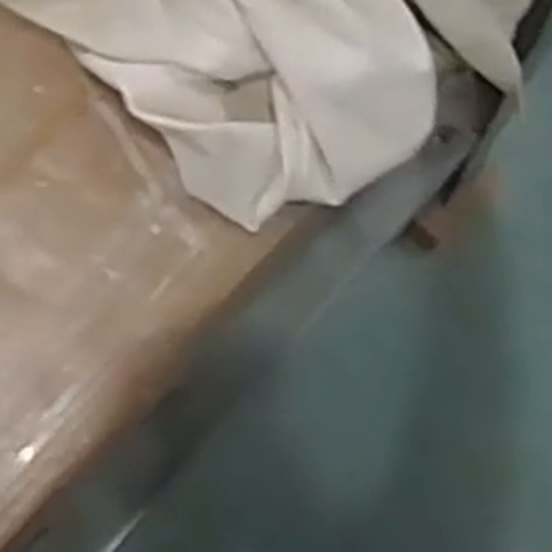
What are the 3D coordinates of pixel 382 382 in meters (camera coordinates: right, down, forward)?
(0.107, 0.107, 1.223)

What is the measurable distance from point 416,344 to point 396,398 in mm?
60

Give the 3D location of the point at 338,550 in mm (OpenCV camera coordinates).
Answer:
(59, 265, 1178)

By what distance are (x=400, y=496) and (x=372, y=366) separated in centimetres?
13.2

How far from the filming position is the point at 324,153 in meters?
0.428

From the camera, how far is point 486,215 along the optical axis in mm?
1269

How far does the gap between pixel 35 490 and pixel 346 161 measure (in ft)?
0.534

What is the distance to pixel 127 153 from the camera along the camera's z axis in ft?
1.460

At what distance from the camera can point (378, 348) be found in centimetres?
122.6

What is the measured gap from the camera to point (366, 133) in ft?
1.397

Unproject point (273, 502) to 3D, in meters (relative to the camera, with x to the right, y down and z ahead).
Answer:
(-0.003, 0.220, 1.177)

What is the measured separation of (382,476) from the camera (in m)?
1.211

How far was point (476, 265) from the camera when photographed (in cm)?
126.6

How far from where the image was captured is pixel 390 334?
123.1 cm

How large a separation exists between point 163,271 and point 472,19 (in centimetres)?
15.1

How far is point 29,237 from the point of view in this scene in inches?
17.25

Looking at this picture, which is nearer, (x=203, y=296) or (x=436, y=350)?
(x=203, y=296)

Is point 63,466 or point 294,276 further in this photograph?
point 294,276

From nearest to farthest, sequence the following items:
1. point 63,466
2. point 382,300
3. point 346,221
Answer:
point 63,466, point 346,221, point 382,300

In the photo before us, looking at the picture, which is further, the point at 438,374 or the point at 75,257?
the point at 438,374

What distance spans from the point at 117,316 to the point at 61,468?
5.8cm

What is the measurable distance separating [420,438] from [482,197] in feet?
0.852

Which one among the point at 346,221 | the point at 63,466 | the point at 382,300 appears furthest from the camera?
the point at 382,300
